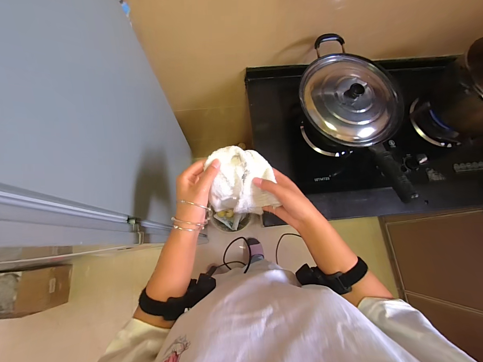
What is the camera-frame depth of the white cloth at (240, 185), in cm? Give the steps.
Edges: (204, 169), (272, 169)
Real span parallel to the image plane ≈ 12.3 cm
Apparent span = 272 − 204 = 68 px
Focal length ≈ 210 px
Distance = focal length × real span / apparent span = 210 × 12.3 / 68 = 38.0 cm
